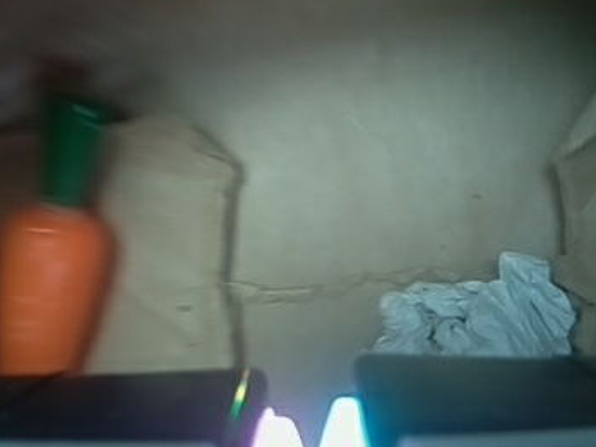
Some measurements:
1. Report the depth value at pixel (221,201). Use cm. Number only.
17.9
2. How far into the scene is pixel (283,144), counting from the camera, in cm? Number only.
17.8
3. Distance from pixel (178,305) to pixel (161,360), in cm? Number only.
1.8
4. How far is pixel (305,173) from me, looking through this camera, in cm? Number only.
17.6
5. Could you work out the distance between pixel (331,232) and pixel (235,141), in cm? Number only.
4.2
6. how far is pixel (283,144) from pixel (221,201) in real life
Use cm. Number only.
2.6
